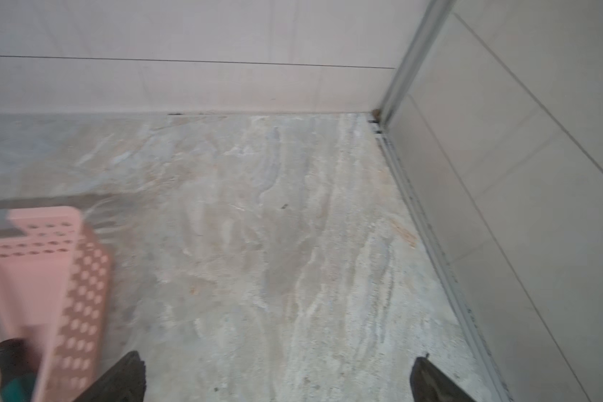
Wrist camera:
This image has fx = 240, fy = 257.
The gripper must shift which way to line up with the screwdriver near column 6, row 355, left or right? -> Left.
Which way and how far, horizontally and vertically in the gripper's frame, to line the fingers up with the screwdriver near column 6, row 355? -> Left 281 mm; down 130 mm.
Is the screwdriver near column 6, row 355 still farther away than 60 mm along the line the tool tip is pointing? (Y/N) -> Y.
